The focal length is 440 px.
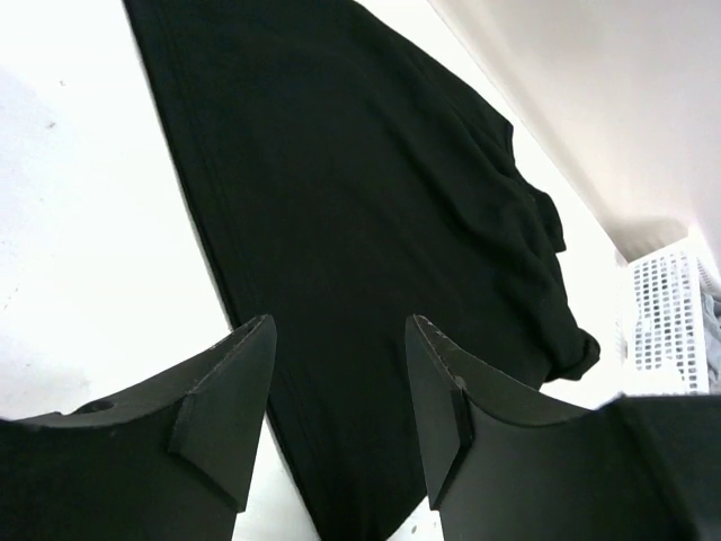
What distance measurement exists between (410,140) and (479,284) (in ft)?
0.51

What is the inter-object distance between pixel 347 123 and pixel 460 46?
236 mm

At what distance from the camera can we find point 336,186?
33.1 centimetres

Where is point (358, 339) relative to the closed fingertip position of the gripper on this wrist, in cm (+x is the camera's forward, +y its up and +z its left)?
(17.0, -2.9, -1.0)

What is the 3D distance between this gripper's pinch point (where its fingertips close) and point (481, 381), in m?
0.07

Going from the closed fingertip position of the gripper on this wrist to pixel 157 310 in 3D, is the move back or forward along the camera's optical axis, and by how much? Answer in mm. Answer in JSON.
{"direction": "forward", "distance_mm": 83}

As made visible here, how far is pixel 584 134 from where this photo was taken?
1.948 feet

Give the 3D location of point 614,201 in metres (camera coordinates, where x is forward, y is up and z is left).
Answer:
(0.681, 0.118, -0.411)

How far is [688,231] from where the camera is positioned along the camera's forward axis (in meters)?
0.69

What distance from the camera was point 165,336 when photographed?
23.3 centimetres

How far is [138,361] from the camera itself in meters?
0.22

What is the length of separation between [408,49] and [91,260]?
0.34 m

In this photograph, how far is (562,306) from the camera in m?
0.46

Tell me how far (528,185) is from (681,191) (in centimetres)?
29.1

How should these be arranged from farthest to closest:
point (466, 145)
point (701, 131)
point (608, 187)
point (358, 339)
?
point (608, 187), point (701, 131), point (466, 145), point (358, 339)

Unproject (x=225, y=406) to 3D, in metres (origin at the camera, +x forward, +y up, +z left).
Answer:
(0.098, -0.029, 0.028)

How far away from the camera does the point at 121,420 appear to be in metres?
0.06

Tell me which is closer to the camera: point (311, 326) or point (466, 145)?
point (311, 326)

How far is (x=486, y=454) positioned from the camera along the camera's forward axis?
0.06 meters

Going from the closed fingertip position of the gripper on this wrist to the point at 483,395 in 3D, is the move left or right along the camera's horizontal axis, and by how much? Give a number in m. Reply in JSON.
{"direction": "right", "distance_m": 0.028}

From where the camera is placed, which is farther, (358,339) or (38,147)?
(358,339)

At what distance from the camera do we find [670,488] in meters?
0.03

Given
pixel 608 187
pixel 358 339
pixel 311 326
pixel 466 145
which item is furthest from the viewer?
pixel 608 187

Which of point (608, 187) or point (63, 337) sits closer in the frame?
point (63, 337)

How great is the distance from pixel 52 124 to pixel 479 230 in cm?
34.3

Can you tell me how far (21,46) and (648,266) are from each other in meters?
0.81

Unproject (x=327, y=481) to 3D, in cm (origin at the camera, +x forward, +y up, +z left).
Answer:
(28.0, -13.1, 1.6)
